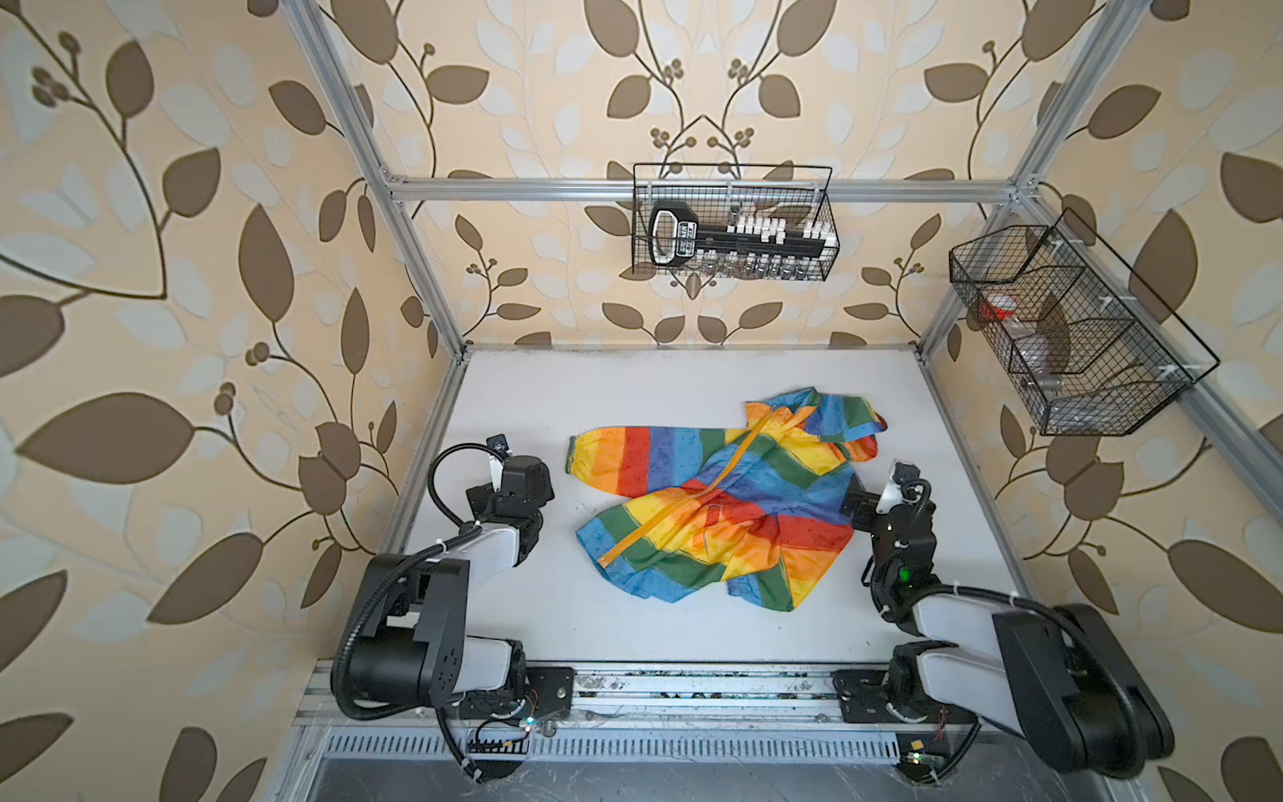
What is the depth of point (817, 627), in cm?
82.1
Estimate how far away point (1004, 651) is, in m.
0.472
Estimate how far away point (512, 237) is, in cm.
103.1
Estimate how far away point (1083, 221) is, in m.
0.767
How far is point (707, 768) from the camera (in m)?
0.696
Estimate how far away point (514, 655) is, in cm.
66.9
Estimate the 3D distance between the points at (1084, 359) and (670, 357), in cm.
78.0
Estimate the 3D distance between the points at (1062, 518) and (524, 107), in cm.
115.8
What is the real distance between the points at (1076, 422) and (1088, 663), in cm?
33.0
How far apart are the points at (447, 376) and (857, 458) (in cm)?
98.5
